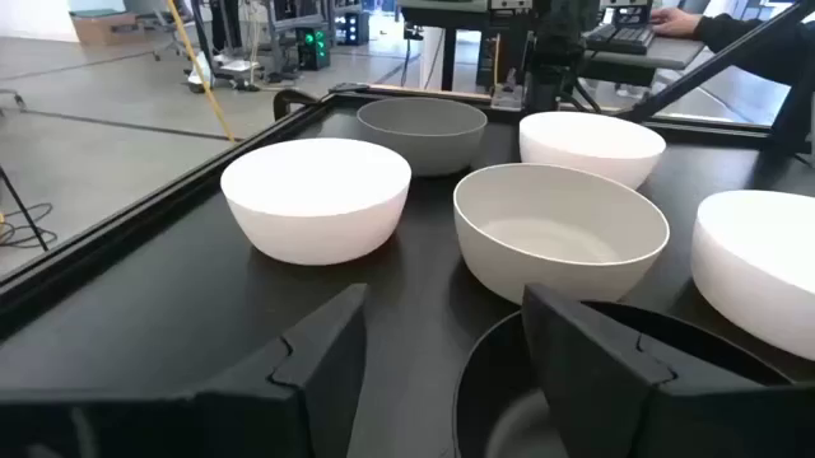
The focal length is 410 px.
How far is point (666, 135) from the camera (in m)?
0.644
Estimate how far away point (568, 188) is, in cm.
37.8
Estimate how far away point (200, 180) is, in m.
0.457
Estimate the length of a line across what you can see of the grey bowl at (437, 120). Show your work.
Actual size ≈ 13.5 cm
Edge pixels: (363, 137), (480, 137)
Apparent size = 480 − 363 = 117 px
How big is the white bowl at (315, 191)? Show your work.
Actual size ≈ 13.6 cm
Edge pixels: (228, 201), (404, 201)
Apparent size = 404 − 228 = 176 px
